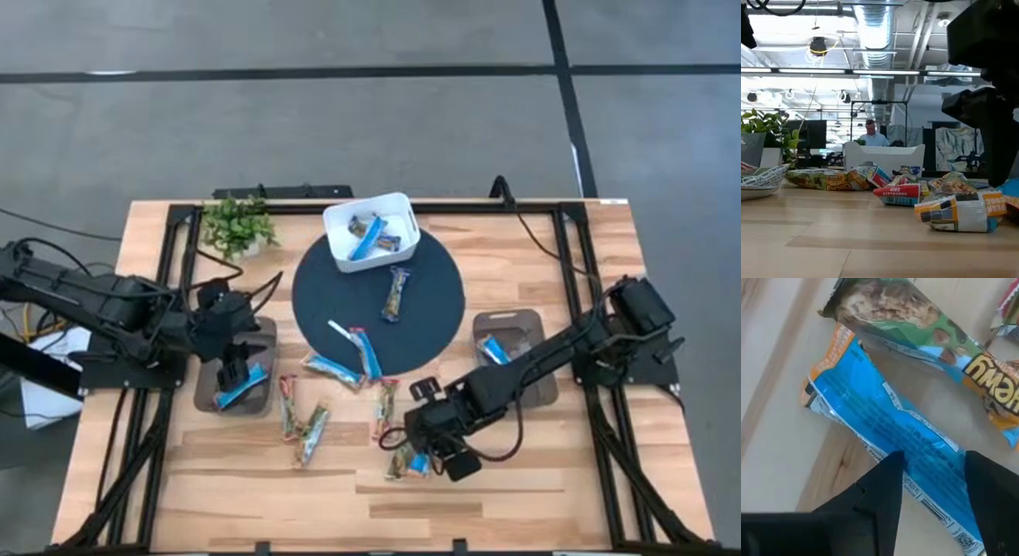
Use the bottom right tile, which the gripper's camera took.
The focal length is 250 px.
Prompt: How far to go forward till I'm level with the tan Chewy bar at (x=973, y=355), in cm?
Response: approximately 0.6 cm

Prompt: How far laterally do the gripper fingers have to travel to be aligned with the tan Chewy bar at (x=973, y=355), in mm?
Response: right: 14 mm

